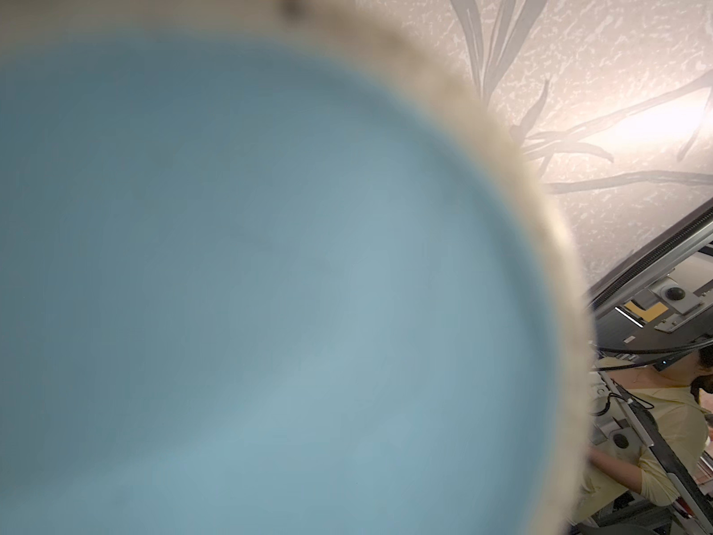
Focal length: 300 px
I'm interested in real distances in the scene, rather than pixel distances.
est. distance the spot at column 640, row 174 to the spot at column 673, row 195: 70 mm
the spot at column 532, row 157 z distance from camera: 614 mm
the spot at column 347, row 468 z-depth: 71 mm
